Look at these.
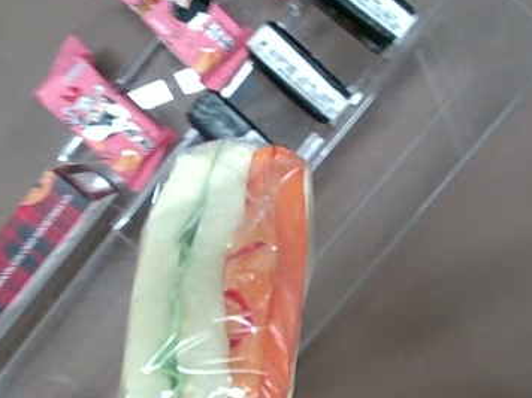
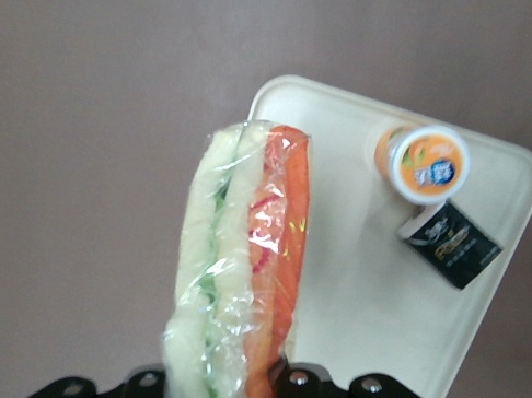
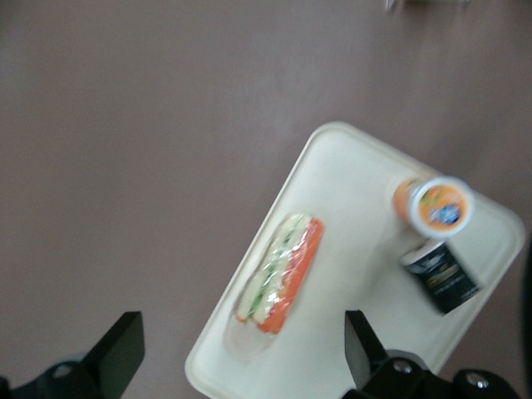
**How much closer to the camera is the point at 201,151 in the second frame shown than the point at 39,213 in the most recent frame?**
65 millimetres.

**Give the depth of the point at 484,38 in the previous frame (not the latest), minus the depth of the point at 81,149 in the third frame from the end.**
-164 millimetres.

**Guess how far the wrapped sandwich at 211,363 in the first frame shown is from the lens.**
131 millimetres.

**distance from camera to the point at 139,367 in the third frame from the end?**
131 millimetres.

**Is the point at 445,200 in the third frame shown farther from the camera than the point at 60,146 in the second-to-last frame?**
No.

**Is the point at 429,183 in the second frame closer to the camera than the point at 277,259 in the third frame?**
Yes.

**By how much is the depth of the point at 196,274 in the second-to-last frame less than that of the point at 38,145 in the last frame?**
308 millimetres.

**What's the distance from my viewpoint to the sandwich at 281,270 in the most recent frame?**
354 millimetres.

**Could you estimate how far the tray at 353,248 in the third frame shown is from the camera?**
406 millimetres.

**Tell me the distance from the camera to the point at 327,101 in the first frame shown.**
373 millimetres.

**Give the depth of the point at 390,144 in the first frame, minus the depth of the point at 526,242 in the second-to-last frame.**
134 millimetres.

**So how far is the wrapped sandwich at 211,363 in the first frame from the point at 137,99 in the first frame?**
417 millimetres.

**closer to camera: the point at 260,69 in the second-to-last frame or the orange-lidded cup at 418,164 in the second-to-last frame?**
The orange-lidded cup at 418,164 in the second-to-last frame.

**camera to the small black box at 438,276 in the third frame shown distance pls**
365 millimetres.

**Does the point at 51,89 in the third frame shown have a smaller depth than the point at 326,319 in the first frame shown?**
Yes.

